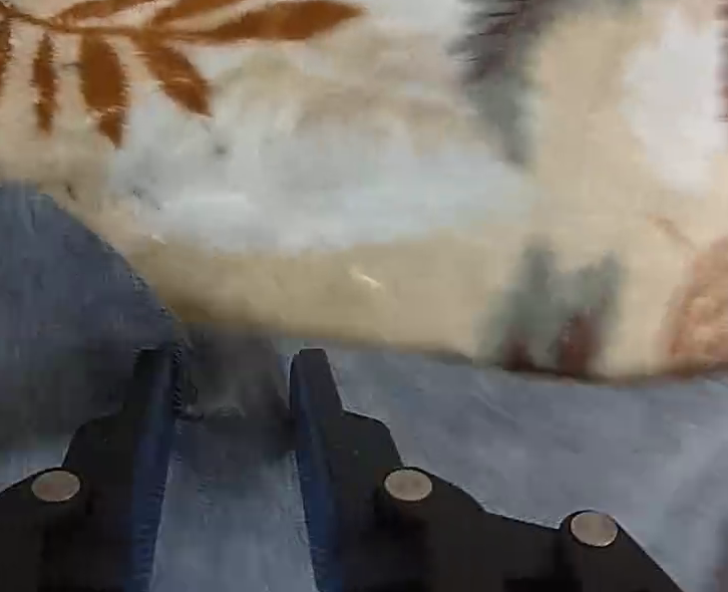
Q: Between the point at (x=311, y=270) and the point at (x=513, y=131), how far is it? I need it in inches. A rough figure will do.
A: 4 in
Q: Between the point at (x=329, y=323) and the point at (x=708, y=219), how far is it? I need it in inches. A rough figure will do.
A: 9 in
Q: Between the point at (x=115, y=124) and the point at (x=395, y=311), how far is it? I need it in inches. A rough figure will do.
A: 4 in
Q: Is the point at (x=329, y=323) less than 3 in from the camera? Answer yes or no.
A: no
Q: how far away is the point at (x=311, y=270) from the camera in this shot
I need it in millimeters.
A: 162 mm
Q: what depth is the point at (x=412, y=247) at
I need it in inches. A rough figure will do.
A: 7 in
